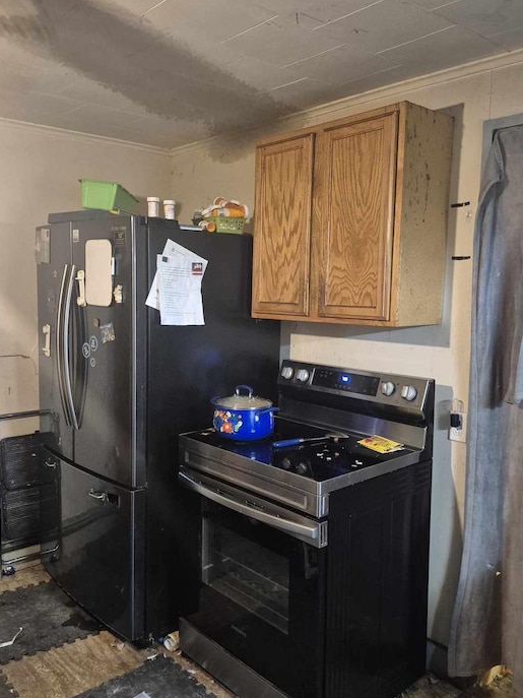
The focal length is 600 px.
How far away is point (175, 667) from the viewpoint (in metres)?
2.46

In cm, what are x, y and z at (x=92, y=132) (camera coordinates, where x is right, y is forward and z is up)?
(-94, 328, 120)

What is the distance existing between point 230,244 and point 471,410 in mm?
1237

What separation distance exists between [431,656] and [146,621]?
1.18m

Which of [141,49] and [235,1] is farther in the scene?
[141,49]

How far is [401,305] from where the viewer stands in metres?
2.17

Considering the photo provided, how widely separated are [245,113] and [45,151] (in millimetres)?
1154

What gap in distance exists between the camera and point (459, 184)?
2304 millimetres

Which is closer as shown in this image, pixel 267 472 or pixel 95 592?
pixel 267 472

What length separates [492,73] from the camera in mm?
2189

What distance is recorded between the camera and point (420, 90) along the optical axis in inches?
94.4

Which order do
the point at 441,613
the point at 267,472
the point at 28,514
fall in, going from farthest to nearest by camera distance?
the point at 28,514
the point at 441,613
the point at 267,472

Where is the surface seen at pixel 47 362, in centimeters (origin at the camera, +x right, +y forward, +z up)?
(-109, 298, -7)

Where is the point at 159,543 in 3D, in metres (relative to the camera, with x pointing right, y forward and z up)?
(-0.43, 2.52, -0.82)

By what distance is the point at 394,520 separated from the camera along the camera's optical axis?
224 centimetres

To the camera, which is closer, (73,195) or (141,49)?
(141,49)

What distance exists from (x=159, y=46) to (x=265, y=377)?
1.51 m

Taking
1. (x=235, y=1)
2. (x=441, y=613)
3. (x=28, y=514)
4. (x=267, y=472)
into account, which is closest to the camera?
(x=235, y=1)

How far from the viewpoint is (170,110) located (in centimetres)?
280

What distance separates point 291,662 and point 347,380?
3.69 ft

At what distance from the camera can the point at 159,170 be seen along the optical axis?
12.1 ft

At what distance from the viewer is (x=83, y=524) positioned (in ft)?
8.97

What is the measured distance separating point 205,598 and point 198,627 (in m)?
0.13
